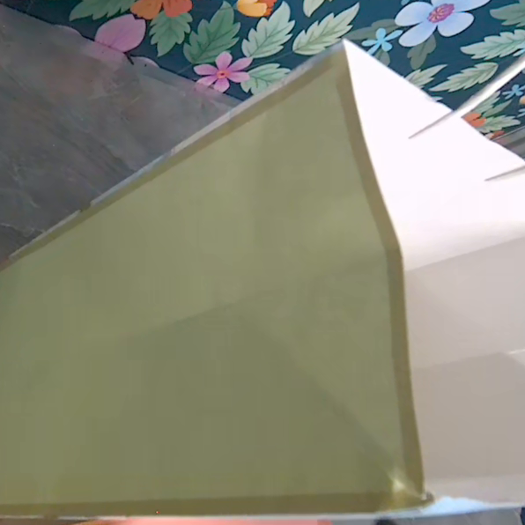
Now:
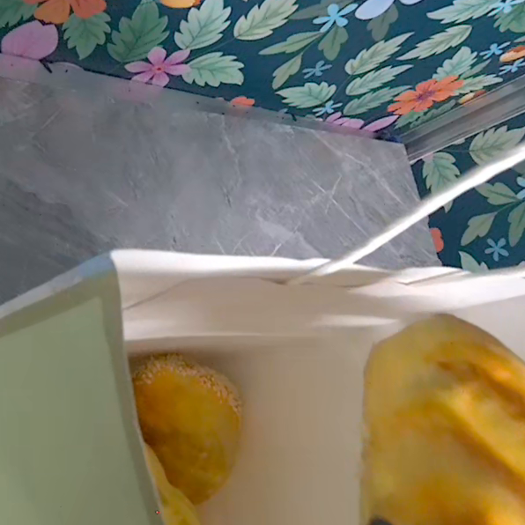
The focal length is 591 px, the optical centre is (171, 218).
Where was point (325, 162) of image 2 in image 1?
hidden
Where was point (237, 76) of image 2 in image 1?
hidden
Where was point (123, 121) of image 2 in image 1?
[192, 112]
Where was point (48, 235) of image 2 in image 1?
hidden
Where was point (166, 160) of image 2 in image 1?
hidden
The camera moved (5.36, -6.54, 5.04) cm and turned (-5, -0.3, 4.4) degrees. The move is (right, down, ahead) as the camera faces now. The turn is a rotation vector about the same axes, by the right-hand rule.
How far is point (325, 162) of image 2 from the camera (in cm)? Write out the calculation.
In image 1: hidden, so can't triangulate
Depth ≈ 66.7 cm
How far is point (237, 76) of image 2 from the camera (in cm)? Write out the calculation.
In image 1: hidden, so can't triangulate
Depth ≈ 57.7 cm
